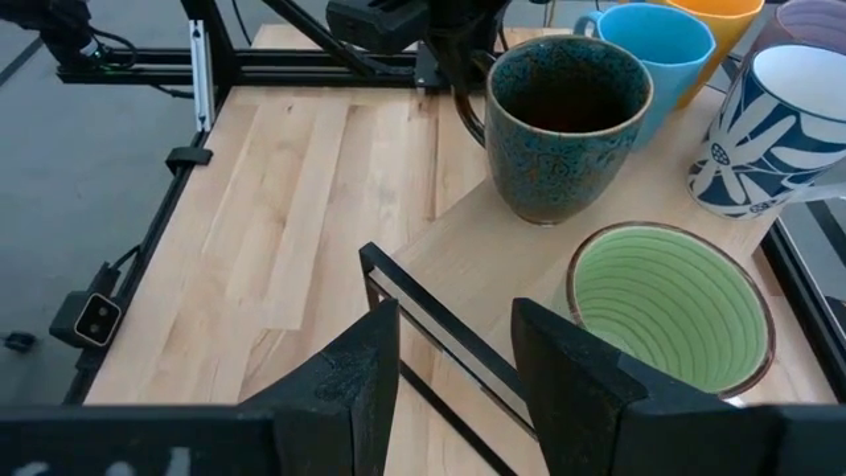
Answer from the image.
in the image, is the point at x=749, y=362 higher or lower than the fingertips Lower
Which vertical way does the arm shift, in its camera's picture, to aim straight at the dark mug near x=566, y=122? Up
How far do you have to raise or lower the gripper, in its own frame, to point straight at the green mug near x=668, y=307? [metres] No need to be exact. 0.06 metres down
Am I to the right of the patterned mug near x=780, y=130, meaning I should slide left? No
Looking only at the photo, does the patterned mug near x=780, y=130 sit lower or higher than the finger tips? Higher
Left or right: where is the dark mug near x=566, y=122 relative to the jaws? Right
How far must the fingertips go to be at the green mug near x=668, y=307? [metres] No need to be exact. 0.17 metres
